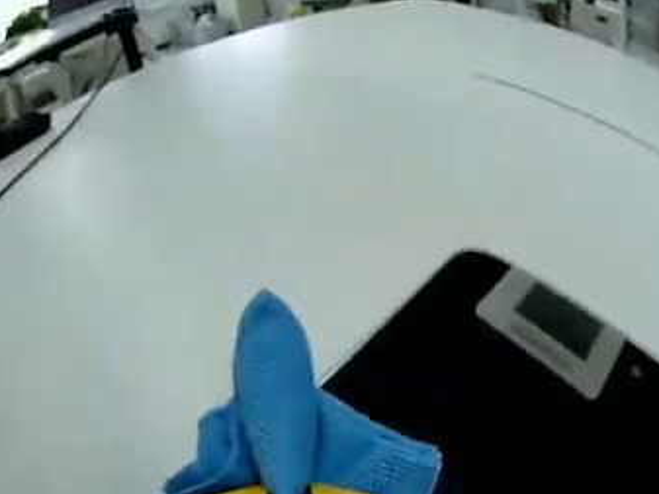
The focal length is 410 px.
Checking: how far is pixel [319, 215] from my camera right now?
It's roughly 23.6 cm from the lens.

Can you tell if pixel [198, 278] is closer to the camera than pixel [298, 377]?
No.

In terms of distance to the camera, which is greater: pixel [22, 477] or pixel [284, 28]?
Pixel [284, 28] sits farther back.

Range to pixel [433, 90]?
Roughly 38.7 cm.

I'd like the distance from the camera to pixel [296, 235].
I'd estimate 22.4 cm.

